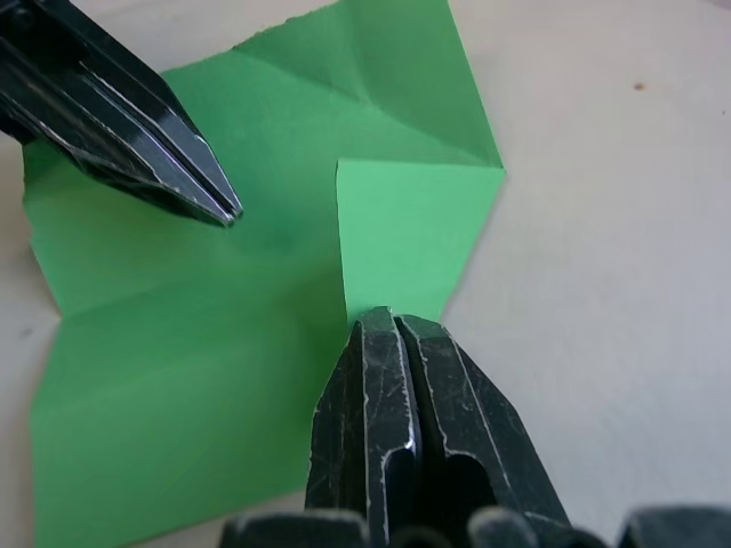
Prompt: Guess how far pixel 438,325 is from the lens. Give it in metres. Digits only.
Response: 0.082

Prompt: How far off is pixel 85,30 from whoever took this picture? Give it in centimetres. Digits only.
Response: 11.1

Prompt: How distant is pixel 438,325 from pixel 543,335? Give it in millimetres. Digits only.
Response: 38

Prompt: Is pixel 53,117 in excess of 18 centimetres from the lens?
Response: nope

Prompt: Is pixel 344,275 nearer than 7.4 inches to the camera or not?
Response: yep

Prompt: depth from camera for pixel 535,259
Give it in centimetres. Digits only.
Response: 11.7

